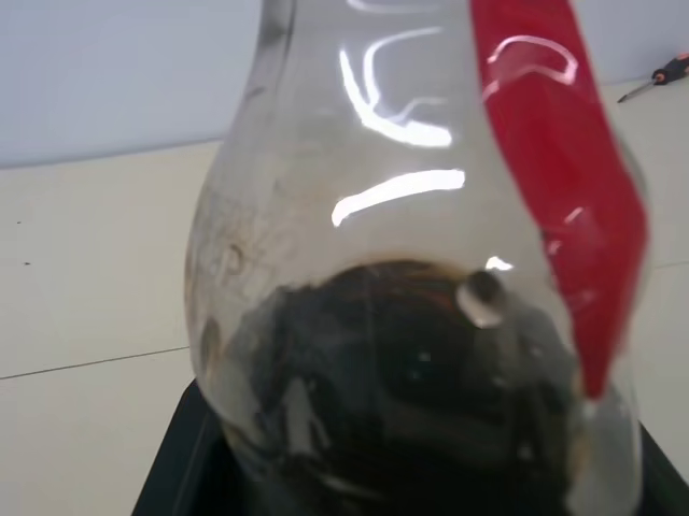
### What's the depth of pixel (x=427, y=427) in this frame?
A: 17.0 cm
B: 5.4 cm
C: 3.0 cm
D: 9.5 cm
D

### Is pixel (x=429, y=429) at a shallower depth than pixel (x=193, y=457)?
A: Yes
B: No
B

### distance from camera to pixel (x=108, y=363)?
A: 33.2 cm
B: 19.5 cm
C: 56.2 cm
B

